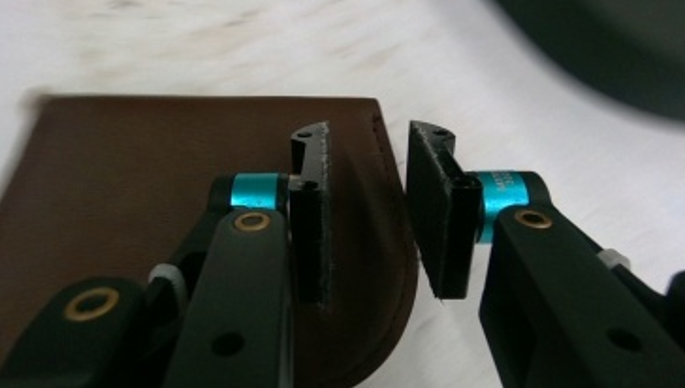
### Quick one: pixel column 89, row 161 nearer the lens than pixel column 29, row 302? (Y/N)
N

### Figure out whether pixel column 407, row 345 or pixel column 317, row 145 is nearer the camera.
Pixel column 317, row 145

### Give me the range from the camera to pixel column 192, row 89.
14.8 cm

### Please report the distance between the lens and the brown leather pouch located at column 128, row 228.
11.2 cm

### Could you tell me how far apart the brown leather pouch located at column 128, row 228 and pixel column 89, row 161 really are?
2.8 cm

